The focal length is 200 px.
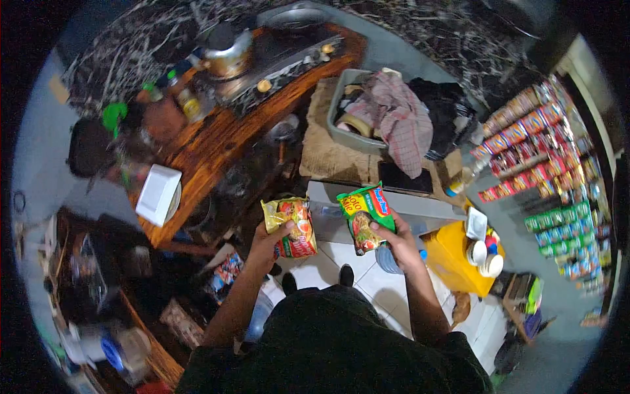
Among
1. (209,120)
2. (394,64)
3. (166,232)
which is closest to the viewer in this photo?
(166,232)

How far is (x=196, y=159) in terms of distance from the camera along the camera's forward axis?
0.663 metres

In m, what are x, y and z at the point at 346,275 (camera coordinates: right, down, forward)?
(0.200, 0.553, 1.465)

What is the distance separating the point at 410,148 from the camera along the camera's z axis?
433mm

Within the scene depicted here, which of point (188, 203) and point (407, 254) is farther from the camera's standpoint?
point (188, 203)

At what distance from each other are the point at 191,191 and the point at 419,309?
0.794 meters

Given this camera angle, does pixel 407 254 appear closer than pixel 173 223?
Yes

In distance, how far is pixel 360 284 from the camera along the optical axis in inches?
56.28

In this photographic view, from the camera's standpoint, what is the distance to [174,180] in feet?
1.828

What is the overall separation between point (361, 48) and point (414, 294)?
1.188 m

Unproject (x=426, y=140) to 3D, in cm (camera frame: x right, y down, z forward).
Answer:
(29.0, -17.2, 48.2)

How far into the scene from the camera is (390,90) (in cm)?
41.9

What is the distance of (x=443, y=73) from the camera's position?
72.9cm

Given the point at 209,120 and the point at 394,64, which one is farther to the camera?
the point at 394,64

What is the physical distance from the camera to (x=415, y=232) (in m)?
1.336

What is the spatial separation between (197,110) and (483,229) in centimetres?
183.9

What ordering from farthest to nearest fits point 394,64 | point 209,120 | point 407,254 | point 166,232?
point 394,64, point 209,120, point 166,232, point 407,254

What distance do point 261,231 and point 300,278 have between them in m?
1.109

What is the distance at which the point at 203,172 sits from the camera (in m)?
0.652

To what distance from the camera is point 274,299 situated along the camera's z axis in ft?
4.594

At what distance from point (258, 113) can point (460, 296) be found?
2.098 meters

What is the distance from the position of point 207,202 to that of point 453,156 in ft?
3.721

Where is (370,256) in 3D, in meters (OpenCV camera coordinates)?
(0.385, 0.408, 1.487)
